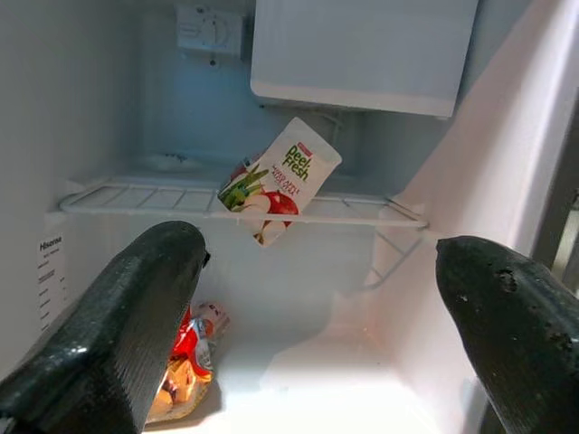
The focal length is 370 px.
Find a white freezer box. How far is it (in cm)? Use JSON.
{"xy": [362, 50], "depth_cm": 29.2}
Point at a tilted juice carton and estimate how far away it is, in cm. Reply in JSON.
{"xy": [281, 179], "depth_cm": 34.9}
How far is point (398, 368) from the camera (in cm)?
39.9
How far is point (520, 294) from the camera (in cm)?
6.9
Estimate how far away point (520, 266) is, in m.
0.073
